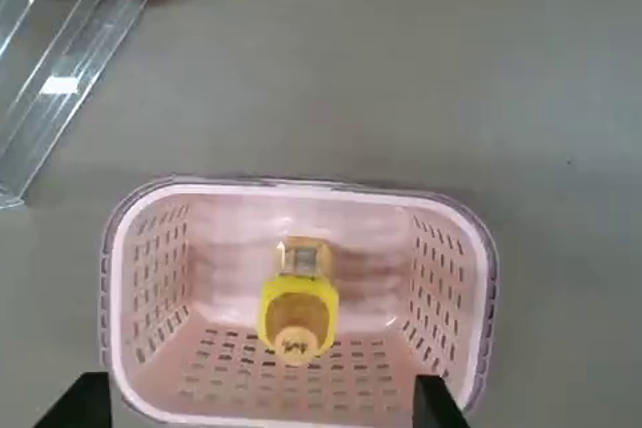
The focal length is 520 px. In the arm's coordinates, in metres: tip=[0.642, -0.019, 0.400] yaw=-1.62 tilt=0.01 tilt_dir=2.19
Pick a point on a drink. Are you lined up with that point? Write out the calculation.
Drink: at (297, 302)
Going straight down, the gripper lands at: (293, 212)
Offset right in the image: about 0.007 m
Offset up in the image: about -0.043 m
Image right, in the arm's axes = (cos(yaw), sin(yaw)) = (cos(-1.62), sin(-1.62)) = (-0.049, -0.999)
Image up, in the arm's axes = (-sin(yaw), cos(yaw)) = (0.999, -0.049)
Move = offset right * image right + offset up * image up = 0.007 * (-0.049, -0.999) + (-0.043) * (0.999, -0.049) = (-0.043, -0.005) m
Goal = tip + move = (0.642, -0.019) + (-0.043, -0.005) = (0.599, -0.024) m
Length of the move = sqrt((-0.043)^2 + (-0.005)^2) = 0.043 m
Lined up (within 0.02 m)? 0.043 >= 0.02, so no
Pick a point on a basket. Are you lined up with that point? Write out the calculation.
Basket: at (297, 400)
Going straight down, the gripper lands at: (293, 212)
Offset right in the image: about 0.005 m
Offset up in the image: about -0.148 m
Image right, in the arm's axes = (cos(yaw), sin(yaw)) = (cos(-1.62), sin(-1.62)) = (-0.049, -0.999)
Image up, in the arm's axes = (-sin(yaw), cos(yaw)) = (0.999, -0.049)
Move = offset right * image right + offset up * image up = 0.005 * (-0.049, -0.999) + (-0.148) * (0.999, -0.049) = (-0.148, 0.002) m
Goal = tip + move = (0.642, -0.019) + (-0.148, 0.002) = (0.494, -0.017) m
Length of the move = sqrt((-0.148)^2 + 0.002^2) = 0.148 m
Lined up (within 0.02 m)? 0.148 >= 0.02, so no
